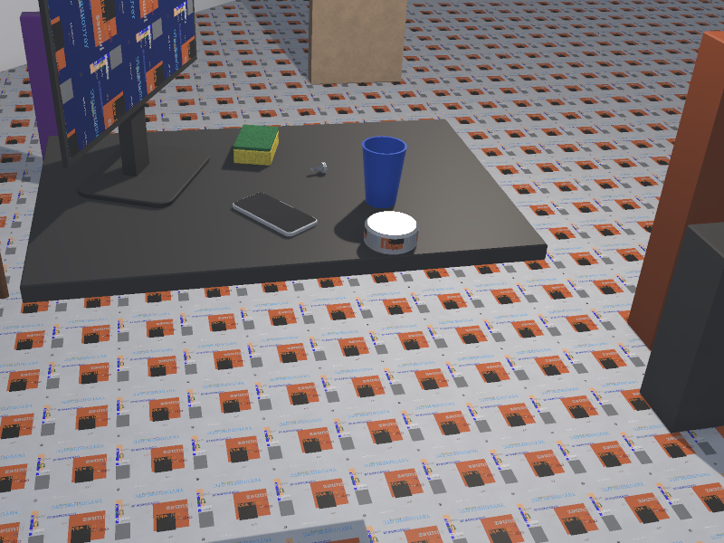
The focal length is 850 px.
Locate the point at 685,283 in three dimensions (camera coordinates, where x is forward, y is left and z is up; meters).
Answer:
(2.028, -0.769, -0.029)

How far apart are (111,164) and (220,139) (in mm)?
228

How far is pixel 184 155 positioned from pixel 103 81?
292 mm

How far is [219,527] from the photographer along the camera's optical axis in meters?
1.823

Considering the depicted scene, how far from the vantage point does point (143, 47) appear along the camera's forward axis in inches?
55.38

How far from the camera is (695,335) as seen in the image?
2006 mm

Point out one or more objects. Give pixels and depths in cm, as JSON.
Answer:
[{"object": "can", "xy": [391, 233], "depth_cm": 130.3}, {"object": "monitor", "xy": [114, 88], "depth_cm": 132.6}, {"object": "cup", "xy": [383, 169], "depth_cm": 139.8}, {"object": "sponge", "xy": [256, 145], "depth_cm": 155.7}]

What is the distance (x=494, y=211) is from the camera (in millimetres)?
1457

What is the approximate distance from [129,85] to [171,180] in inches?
7.01

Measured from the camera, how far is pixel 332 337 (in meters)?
2.420

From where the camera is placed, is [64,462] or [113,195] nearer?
[113,195]

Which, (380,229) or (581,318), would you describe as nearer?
(380,229)

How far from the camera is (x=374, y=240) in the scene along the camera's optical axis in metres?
1.310

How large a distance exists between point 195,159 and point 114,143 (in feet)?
0.600

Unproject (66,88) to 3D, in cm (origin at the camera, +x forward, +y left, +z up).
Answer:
(118.3, 41.0, 25.4)

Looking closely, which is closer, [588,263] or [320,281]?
[320,281]

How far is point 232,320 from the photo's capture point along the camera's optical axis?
2.463 m

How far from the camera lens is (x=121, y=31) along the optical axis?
52.03 inches
